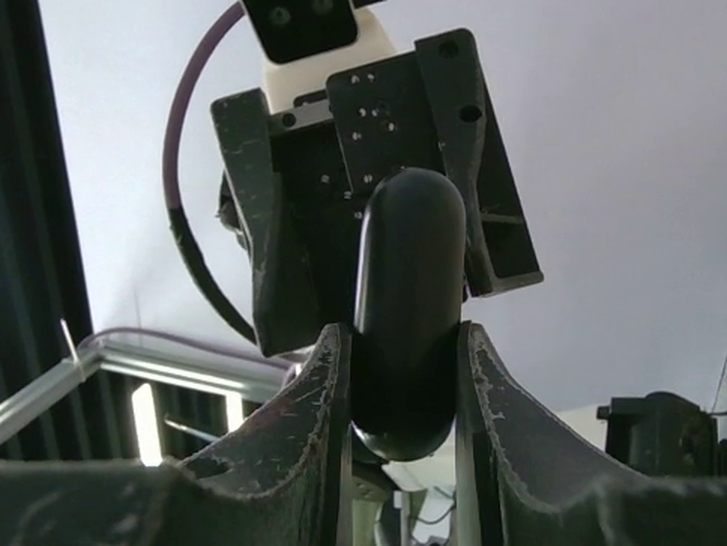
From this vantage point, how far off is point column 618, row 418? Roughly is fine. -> Maybe 48 cm.
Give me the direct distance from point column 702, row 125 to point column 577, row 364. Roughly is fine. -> 34 cm or so.
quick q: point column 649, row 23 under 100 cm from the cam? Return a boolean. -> true
